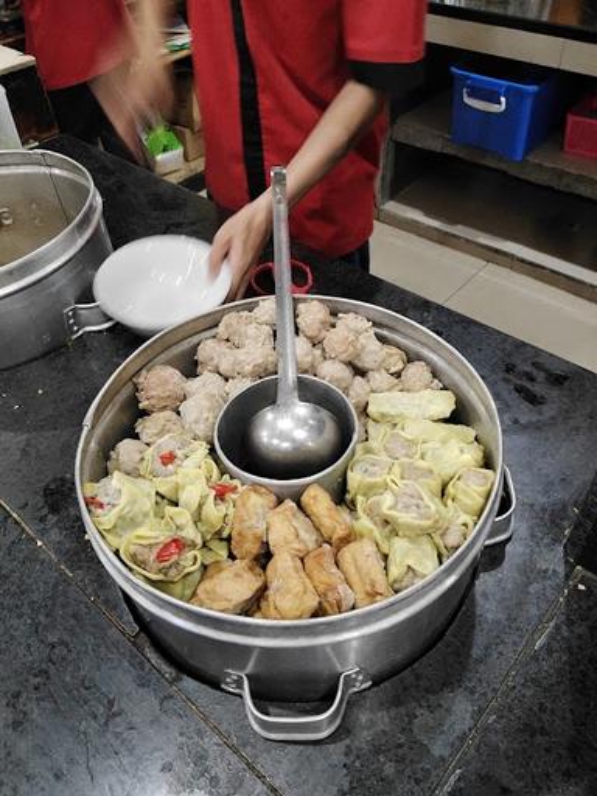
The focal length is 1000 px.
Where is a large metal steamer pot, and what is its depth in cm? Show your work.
Location: (303, 639)
Edge pixels: (244, 300), (331, 729)
Size in pixels = sqrt((331 - 244)^2 + (729 - 300)^2) = 438 px
True size ≈ 40.1 cm
Distance from the camera = focal length * true size / size in pixels = 1000 * 40.1 / 438 = 91.6 cm
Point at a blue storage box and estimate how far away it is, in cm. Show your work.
Location: (506, 108)
Edge pixels: (453, 114), (563, 103)
Size in pixels = sqrt((563 - 453)^2 + (114 - 103)^2) = 111 px
True size ≈ 25.2 cm
Distance from the camera = focal length * true size / size in pixels = 1000 * 25.2 / 111 = 227.0 cm
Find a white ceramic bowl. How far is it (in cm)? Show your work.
Location: (159, 283)
Edge pixels: (94, 293), (229, 272)
Size in pixels = sqrt((229 - 94)^2 + (293 - 272)^2) = 137 px
True size ≈ 17.5 cm
Distance from the camera = focal length * true size / size in pixels = 1000 * 17.5 / 137 = 127.7 cm
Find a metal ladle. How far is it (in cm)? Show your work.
Location: (288, 418)
Edge pixels: (275, 167), (294, 474)
Size in pixels = sqrt((294 - 275)^2 + (474 - 167)^2) = 308 px
True size ≈ 31.5 cm
Distance from the camera = focal length * true size / size in pixels = 1000 * 31.5 / 308 = 102.3 cm
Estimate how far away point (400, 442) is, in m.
1.041
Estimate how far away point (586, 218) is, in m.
2.660
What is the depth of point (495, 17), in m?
2.116
